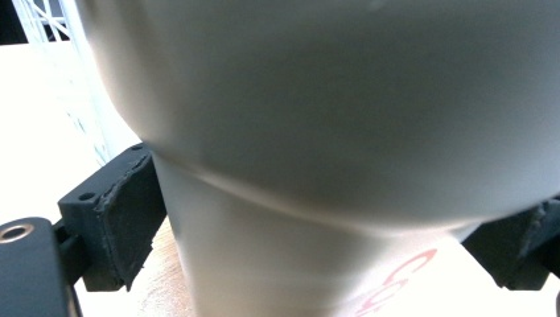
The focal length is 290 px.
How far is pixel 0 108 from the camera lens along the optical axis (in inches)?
8.50

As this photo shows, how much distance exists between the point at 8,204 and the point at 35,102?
0.115 metres

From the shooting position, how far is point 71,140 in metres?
0.199

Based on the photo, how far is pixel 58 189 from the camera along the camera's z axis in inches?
6.51

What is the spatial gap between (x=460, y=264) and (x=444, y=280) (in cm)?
1.9

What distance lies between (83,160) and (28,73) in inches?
5.99

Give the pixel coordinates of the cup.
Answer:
[330, 132]

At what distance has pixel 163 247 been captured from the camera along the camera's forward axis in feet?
0.450

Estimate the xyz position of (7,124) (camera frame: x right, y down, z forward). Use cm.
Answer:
(-19.6, -2.4, 20.4)

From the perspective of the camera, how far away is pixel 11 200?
0.155 m

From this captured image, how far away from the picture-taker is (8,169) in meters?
0.172

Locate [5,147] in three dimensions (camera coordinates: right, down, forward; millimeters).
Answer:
(-179, -8, 186)

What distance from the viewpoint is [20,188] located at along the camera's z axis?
0.163m

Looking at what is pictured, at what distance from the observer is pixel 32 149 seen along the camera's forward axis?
0.188m
